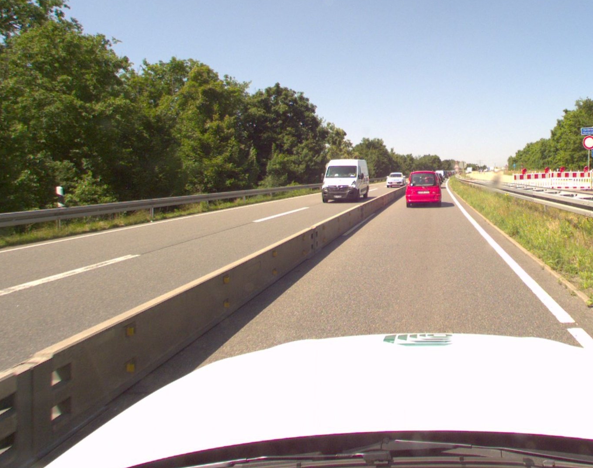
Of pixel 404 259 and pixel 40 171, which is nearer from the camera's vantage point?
pixel 404 259

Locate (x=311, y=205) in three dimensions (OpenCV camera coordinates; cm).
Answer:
(90, -140, 2199)

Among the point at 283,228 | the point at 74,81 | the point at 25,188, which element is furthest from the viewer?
the point at 74,81

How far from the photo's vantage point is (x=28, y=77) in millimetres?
21191

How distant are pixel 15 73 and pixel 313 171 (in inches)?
1185

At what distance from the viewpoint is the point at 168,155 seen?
26306 mm

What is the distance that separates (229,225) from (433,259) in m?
8.73

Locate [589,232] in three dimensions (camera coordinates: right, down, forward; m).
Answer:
(5.04, 0.06, 6.43)

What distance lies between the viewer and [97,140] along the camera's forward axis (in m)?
23.9

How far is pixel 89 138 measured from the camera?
2395 centimetres

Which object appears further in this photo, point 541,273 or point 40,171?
point 40,171

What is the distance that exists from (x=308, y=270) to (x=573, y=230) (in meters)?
5.30

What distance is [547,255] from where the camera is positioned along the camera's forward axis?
6.21 m

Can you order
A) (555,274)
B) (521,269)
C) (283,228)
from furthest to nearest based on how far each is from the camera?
(283,228), (521,269), (555,274)

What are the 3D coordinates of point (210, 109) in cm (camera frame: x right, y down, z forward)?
(-626, -953, 3473)

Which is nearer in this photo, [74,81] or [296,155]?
[74,81]

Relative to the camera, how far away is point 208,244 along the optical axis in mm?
10581

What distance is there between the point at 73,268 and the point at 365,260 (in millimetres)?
5041

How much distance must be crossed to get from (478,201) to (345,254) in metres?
11.4

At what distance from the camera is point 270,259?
21.0 feet

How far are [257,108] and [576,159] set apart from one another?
42.3 meters

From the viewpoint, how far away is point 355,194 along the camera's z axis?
24193 mm

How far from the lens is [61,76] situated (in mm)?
22095
